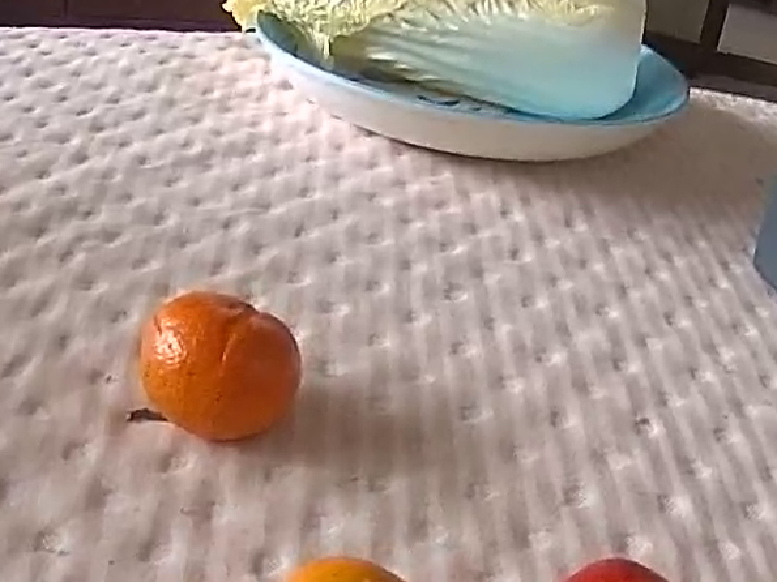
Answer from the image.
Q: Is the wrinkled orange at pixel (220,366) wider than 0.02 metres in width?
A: Yes.
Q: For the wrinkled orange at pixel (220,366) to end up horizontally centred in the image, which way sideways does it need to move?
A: Right.
